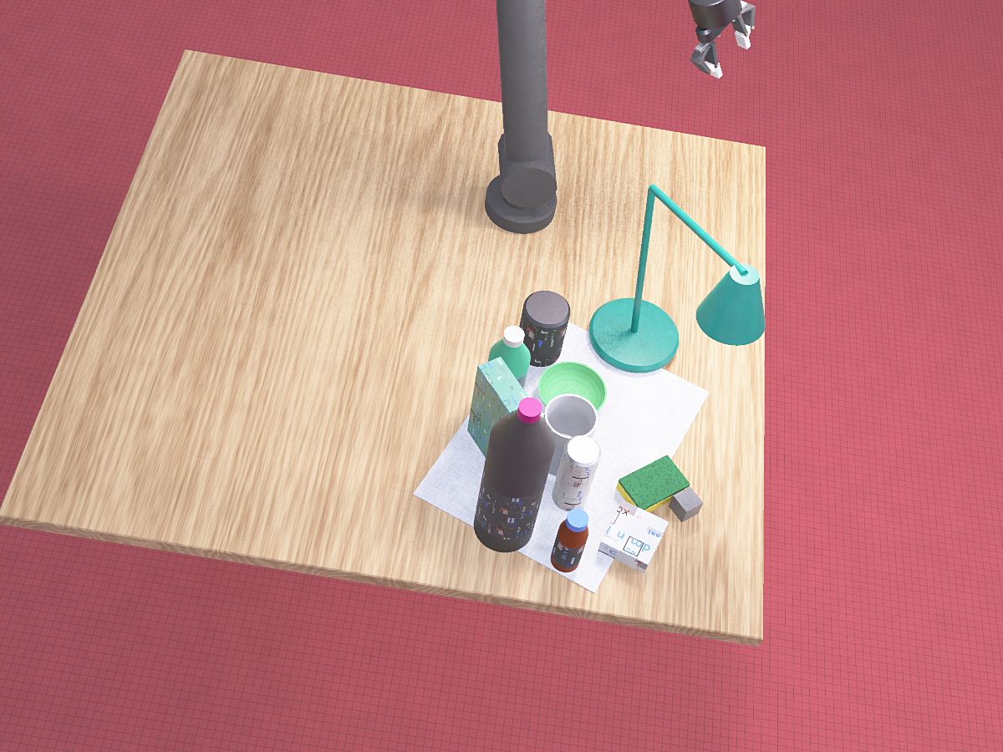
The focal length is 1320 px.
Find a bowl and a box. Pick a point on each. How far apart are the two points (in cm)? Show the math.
Bowl: pixel (572, 383), depth ≈ 209.2 cm
Box: pixel (633, 536), depth ≈ 191.4 cm
Offset across the image ≈ 23.5 cm
Depth offset = 209.2 - 191.4 = 17.8 cm
Total distance = sqrt(offset across the image^2 + depth offset^2) = sqrt(23.5^2 + 17.8^2) = 29.5 cm
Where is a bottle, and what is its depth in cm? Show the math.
Pixel: (514, 478)
Edge pixels: (484, 467), (545, 482)
Size in the image = sqrt((545 - 484)^2 + (482 - 467)^2) = 63 px
Actual size ≈ 8.4 cm
Distance = focal length * actual size / size in the image = 1320 * 8.4 / 63 = 176.0 cm
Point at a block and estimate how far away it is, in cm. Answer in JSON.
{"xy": [685, 504], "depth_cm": 195.4}
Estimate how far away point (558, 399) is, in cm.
195.4
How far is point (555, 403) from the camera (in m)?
1.958
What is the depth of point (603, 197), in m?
2.345
